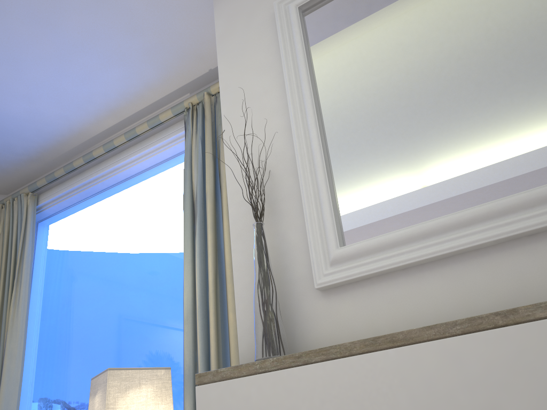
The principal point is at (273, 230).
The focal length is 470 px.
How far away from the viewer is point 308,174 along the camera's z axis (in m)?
1.21

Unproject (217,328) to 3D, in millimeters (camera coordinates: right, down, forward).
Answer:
(-194, 337, 1629)

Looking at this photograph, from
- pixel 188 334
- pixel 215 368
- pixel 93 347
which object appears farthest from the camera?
pixel 93 347

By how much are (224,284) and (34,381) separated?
1288mm

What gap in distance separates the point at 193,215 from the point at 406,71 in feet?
3.36

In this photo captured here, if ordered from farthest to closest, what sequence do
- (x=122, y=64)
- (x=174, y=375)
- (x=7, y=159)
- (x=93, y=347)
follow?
1. (x=7, y=159)
2. (x=93, y=347)
3. (x=122, y=64)
4. (x=174, y=375)

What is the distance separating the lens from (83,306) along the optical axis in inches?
90.7

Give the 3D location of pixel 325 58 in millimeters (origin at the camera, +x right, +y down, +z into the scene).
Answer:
(146, -482, 1326)

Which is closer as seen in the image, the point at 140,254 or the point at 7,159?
the point at 140,254

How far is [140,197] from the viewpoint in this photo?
2.33m

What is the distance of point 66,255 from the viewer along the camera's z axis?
8.21ft

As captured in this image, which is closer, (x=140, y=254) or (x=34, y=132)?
(x=140, y=254)

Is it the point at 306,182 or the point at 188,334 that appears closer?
the point at 306,182

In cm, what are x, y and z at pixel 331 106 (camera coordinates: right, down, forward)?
(16, -33, 126)

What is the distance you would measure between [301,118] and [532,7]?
23.0 inches

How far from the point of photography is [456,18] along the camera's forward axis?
114 centimetres

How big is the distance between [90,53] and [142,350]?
1258 mm

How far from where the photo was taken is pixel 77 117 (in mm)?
2304

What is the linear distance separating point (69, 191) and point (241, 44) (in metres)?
1.45

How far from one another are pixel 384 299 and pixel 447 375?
238mm

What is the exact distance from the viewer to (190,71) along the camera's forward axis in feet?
6.90

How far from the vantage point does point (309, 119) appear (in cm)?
126

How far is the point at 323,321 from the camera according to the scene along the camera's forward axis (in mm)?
1100
